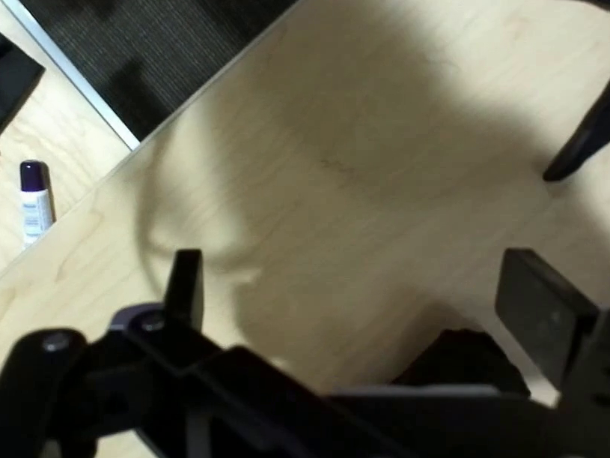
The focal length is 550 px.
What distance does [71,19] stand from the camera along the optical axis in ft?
3.275

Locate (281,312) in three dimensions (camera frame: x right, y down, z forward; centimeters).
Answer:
(-1.7, 5.7, 37.3)

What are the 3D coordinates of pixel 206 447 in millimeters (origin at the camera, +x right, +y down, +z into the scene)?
(-18, 39, 98)

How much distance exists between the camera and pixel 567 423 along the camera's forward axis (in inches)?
3.30

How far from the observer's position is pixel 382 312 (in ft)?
1.250

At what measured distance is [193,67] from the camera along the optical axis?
3.435ft

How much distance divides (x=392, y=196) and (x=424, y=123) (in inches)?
1.94

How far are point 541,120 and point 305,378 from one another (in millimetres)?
228

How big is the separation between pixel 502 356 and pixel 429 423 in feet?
1.029

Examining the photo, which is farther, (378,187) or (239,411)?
(378,187)

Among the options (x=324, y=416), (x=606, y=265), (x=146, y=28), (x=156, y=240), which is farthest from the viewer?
(x=146, y=28)

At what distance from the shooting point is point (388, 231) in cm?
36.3

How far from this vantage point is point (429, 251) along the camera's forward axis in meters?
0.370

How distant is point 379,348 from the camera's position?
0.389 meters

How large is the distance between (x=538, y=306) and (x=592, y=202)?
0.258 meters

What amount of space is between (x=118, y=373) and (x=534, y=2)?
1.049 ft

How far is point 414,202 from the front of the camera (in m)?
0.359

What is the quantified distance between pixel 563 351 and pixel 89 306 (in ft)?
0.989

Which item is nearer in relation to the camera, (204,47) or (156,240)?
(156,240)

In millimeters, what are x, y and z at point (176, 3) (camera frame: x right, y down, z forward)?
(-243, -426, 1011)

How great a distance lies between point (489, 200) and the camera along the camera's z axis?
0.363 m

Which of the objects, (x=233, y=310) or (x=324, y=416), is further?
(x=233, y=310)

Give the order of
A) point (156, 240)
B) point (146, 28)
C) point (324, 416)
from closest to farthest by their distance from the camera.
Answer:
point (324, 416) → point (156, 240) → point (146, 28)
